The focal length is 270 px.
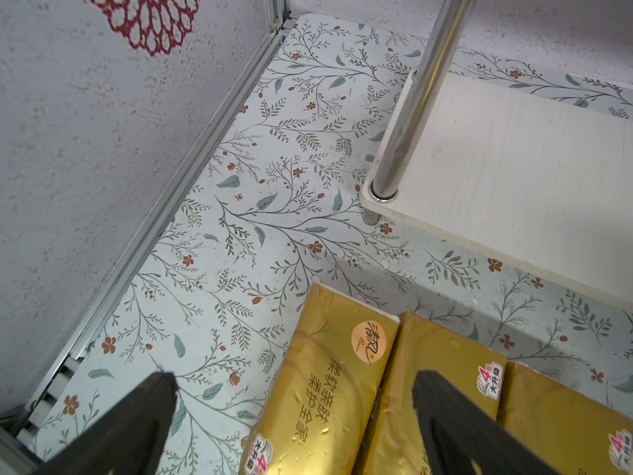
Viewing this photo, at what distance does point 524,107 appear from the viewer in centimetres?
31.3

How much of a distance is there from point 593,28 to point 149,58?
599 millimetres

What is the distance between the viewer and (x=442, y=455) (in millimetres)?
85

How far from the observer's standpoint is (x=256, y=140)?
0.384 m

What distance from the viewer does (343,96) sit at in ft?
1.348

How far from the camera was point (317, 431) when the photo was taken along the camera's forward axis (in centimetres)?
20.0

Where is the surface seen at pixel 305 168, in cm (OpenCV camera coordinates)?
(-1.8, -9.1, 36.9)

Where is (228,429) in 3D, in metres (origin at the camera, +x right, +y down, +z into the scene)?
(-0.089, 0.182, 0.266)

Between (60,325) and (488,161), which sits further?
(60,325)

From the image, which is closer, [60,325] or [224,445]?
[224,445]

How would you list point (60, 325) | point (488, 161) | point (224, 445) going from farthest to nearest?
point (60, 325)
point (488, 161)
point (224, 445)

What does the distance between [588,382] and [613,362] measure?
0.033 meters

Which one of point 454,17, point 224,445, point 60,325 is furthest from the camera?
point 60,325

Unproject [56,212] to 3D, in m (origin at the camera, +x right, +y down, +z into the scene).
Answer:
(-0.280, -0.025, 0.270)

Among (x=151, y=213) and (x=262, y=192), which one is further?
(x=151, y=213)

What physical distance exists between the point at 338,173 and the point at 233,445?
315mm

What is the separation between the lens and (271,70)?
0.431m

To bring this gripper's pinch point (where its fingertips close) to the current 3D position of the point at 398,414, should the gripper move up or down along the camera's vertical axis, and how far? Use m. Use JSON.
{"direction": "down", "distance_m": 0.076}

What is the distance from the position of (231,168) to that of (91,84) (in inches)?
6.54

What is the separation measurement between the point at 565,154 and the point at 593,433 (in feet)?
0.778

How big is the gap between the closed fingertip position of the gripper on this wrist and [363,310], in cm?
14.4

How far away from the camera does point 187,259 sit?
0.326 m

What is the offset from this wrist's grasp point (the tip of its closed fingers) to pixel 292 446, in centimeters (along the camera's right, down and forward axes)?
(-1.3, 9.4, 10.0)

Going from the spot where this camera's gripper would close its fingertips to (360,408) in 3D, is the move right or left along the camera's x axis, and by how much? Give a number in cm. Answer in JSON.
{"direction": "right", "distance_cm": 3.8}

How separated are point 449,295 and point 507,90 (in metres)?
0.233

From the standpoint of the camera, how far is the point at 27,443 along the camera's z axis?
0.265 metres

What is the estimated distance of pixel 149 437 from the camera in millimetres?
75
